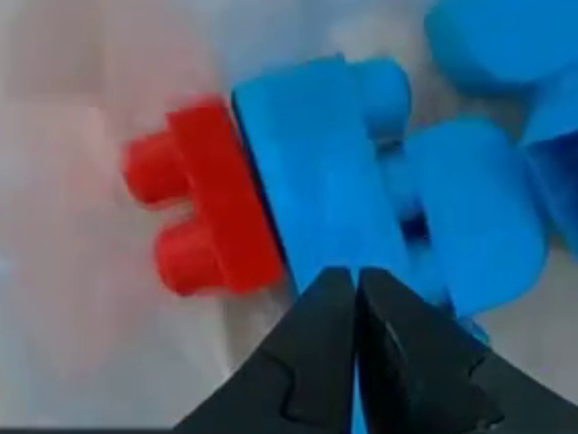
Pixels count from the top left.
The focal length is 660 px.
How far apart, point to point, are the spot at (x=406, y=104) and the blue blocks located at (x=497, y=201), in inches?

1.8 in

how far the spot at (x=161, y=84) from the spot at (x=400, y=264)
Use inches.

4.6 in

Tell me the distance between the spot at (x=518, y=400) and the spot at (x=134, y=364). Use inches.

8.0 in

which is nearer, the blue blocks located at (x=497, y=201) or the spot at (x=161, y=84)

the blue blocks located at (x=497, y=201)

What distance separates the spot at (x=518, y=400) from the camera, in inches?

2.5 in

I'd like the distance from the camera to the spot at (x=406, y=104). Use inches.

8.9 in

